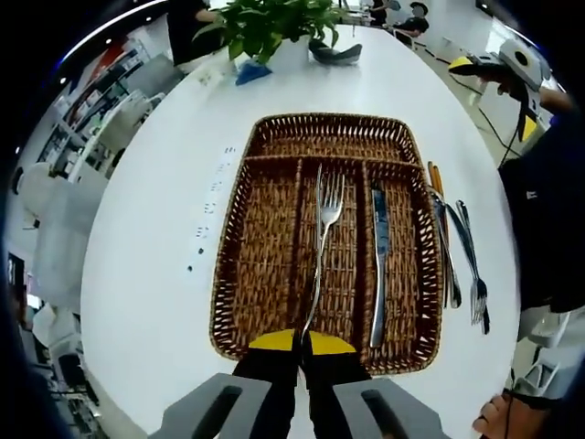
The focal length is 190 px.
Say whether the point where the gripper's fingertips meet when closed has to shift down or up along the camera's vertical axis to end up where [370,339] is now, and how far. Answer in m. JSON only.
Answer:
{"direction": "down", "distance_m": 0.074}

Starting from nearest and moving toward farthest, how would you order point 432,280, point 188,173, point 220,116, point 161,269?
point 432,280, point 161,269, point 188,173, point 220,116

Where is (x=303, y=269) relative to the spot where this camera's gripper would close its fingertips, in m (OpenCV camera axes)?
(0.003, -0.008, 0.115)

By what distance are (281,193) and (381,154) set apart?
176mm

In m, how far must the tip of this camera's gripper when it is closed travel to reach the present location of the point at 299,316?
0.11

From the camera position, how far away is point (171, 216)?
0.31 m

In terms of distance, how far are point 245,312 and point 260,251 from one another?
0.08 meters

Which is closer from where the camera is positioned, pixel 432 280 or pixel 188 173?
pixel 432 280

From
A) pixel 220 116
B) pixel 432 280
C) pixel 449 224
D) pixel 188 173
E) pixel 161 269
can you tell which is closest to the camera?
pixel 432 280

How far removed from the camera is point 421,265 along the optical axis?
21.9 cm

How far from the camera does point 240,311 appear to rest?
0.23 metres

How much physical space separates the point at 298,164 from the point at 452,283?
0.28 metres

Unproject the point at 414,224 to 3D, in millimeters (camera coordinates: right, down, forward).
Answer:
(156, -15, 238)

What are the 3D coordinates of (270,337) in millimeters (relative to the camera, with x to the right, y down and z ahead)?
(-17, 53, 89)

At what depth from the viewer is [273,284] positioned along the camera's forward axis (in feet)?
0.77

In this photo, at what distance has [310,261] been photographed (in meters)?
0.24

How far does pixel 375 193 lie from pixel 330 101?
0.893 feet

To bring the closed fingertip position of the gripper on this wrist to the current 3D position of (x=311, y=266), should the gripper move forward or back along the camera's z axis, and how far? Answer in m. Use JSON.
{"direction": "forward", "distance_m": 0.115}

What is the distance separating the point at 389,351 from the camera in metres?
0.19

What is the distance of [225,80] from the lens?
48.2 centimetres

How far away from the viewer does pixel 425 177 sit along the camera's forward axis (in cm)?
22.2

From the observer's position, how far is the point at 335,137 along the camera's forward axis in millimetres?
298

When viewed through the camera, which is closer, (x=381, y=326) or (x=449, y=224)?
(x=381, y=326)

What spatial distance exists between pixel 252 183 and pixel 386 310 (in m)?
0.26

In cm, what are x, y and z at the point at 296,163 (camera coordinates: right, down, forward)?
(-0.9, -10.1, 25.9)

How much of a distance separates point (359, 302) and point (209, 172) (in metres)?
0.34

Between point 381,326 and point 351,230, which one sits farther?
point 351,230
